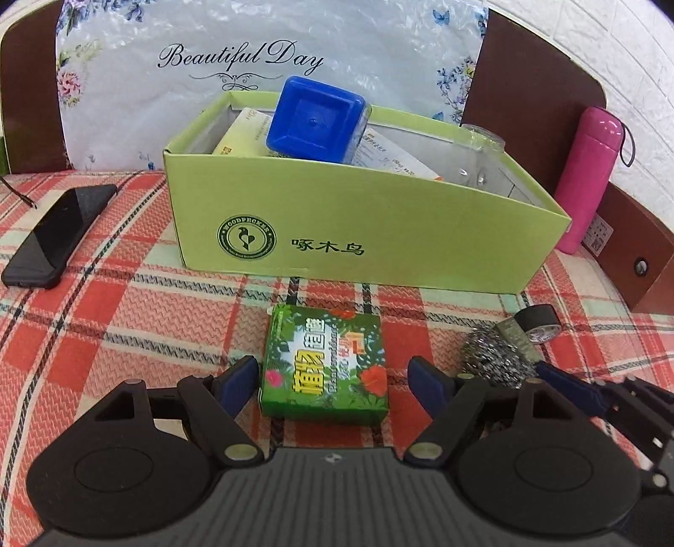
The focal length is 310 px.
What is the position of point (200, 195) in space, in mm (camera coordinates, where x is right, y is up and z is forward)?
(-73, 50, 158)

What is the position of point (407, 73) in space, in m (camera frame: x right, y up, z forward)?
(0.074, 0.209, 0.252)

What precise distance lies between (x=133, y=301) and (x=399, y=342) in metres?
0.173

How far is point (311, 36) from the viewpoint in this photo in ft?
0.741

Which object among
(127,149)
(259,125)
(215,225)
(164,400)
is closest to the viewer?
(164,400)

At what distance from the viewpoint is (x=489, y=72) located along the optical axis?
24.3cm

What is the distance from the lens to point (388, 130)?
0.924 ft

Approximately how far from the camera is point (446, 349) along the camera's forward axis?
194 millimetres

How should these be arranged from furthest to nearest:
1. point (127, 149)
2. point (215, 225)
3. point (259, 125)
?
point (127, 149) → point (259, 125) → point (215, 225)

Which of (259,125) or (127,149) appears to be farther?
(127,149)

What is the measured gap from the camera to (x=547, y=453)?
50 millimetres

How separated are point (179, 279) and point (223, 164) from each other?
0.289 ft

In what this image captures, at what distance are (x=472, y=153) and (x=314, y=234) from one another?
230mm

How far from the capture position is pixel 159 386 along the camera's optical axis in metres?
0.141

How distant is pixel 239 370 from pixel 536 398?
110mm

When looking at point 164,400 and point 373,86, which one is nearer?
point 164,400

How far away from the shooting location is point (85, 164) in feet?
0.961

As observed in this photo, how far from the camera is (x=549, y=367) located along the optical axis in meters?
0.147

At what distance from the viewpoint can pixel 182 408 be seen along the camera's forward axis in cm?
8.7

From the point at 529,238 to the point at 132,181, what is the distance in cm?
37.2

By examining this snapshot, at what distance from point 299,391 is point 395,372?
2.55 inches

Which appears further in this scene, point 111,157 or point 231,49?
point 111,157

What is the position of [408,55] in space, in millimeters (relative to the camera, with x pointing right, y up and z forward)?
(74, 223, 239)
